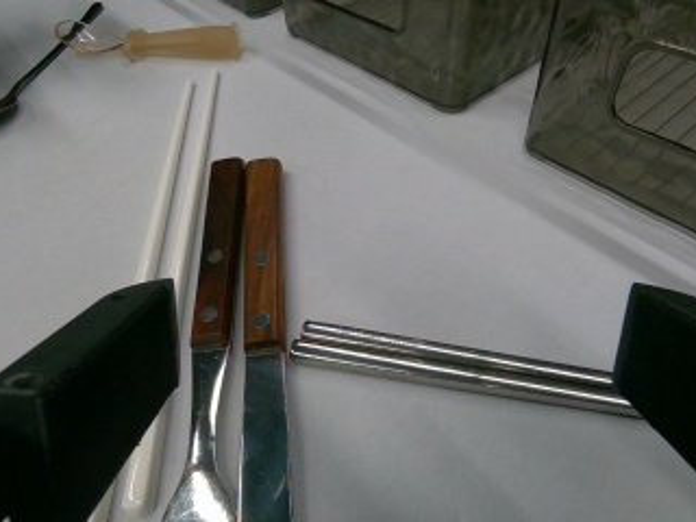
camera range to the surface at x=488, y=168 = 21.1 centimetres.
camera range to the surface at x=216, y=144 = 24.2 centimetres.
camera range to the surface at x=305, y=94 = 26.4 centimetres.
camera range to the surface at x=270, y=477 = 13.0 centimetres.
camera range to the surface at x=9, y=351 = 17.0 centimetres.
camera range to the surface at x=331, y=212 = 20.2 centimetres.
